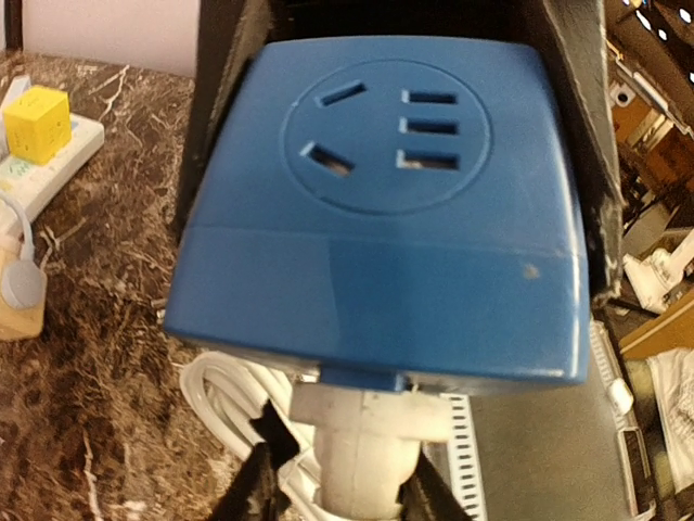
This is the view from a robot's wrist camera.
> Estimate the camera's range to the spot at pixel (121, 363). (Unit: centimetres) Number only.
26.9
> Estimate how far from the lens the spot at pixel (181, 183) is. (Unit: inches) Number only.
2.4
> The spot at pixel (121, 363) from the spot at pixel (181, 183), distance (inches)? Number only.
10.8
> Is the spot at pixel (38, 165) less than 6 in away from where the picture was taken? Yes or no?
No
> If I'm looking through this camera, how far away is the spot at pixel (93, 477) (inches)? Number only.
8.1
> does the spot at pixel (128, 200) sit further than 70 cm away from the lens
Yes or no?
No
